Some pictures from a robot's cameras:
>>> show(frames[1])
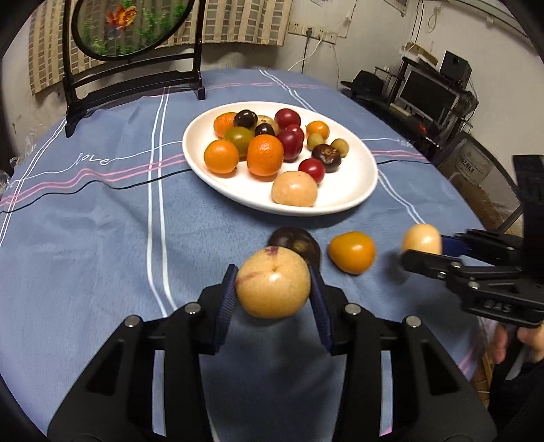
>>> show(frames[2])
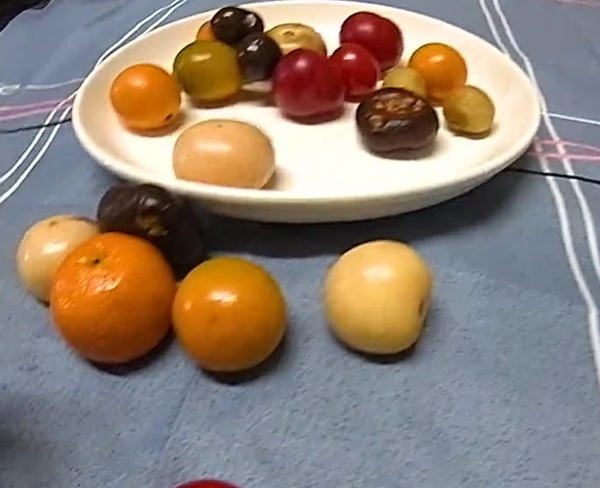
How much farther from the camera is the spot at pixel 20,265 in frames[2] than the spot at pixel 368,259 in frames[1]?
43 mm

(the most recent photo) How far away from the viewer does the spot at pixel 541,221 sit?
238 mm

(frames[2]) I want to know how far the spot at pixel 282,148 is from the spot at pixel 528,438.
183 mm

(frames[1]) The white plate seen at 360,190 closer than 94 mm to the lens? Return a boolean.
False

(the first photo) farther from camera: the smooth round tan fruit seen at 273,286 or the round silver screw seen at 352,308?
The smooth round tan fruit

